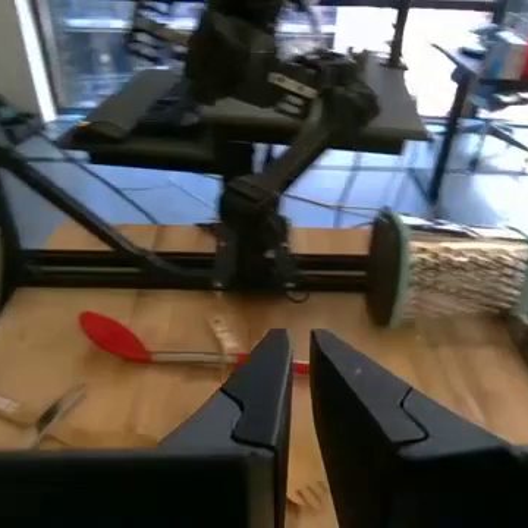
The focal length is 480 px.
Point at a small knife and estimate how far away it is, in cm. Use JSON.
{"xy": [60, 408], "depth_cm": 54.1}
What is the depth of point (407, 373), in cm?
60.8
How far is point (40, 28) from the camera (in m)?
3.43
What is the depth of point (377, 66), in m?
1.29
